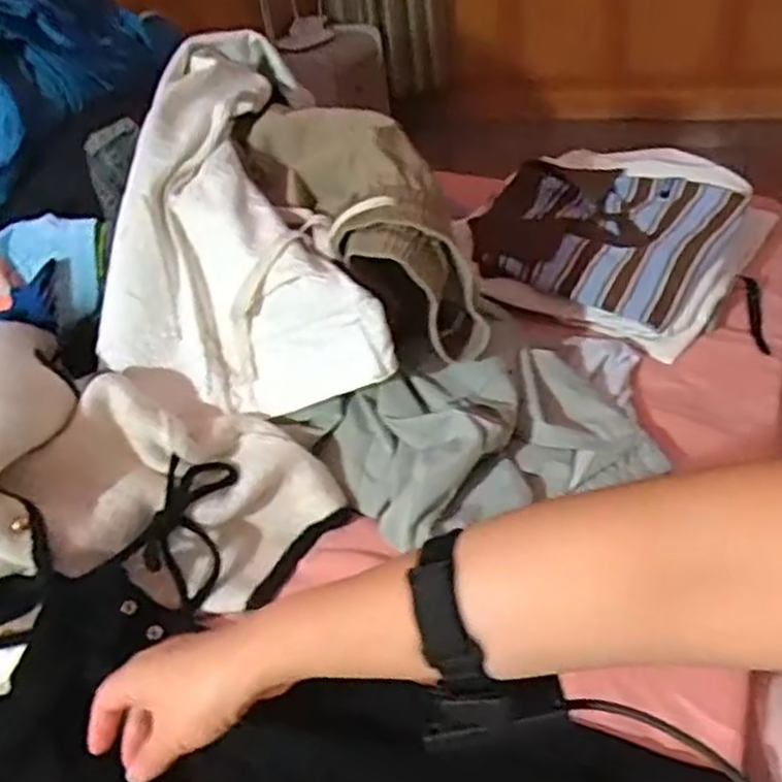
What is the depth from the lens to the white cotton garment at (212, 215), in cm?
78.7
